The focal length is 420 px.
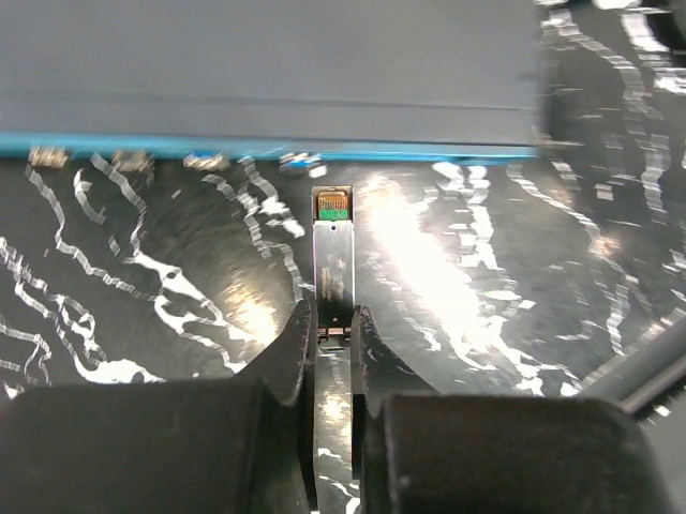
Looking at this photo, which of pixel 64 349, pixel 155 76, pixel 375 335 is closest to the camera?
pixel 375 335

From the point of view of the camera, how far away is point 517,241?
23.7cm

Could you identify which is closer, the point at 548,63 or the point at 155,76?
the point at 155,76

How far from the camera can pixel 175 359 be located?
0.757 feet

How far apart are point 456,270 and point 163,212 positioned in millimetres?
163

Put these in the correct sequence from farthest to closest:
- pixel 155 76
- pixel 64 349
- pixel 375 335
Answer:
pixel 64 349 → pixel 155 76 → pixel 375 335

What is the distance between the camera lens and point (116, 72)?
0.564 ft

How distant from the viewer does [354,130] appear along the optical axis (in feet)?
0.595

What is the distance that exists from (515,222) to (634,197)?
73 millimetres

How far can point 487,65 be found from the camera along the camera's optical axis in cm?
18.2

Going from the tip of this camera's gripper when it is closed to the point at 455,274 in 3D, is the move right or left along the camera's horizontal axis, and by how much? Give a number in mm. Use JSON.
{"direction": "right", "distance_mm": 64}

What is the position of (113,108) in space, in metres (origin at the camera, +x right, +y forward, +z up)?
(-0.097, 0.173, 0.064)

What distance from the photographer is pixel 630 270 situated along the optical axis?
0.244m

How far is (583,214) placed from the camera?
238 mm

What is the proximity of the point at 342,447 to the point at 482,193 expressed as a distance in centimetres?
16.7

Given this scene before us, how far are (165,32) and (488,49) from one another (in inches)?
5.42

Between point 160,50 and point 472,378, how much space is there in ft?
0.754

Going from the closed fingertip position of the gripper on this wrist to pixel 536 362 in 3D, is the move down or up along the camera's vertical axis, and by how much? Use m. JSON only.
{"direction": "down", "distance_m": 0.041}

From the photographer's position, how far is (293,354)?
3.74 inches

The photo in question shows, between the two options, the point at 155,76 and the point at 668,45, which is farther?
the point at 668,45

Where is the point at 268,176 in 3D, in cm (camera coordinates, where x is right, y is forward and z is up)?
(-4.1, 22.3, 4.5)

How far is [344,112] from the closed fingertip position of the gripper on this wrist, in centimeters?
8.9

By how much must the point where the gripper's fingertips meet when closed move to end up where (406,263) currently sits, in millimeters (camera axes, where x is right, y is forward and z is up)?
(37, 85, 18)

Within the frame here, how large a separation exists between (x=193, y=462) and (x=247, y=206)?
0.651 feet

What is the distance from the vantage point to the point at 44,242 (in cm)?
21.9

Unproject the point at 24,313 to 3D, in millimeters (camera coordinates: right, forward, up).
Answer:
(-172, 222, -28)
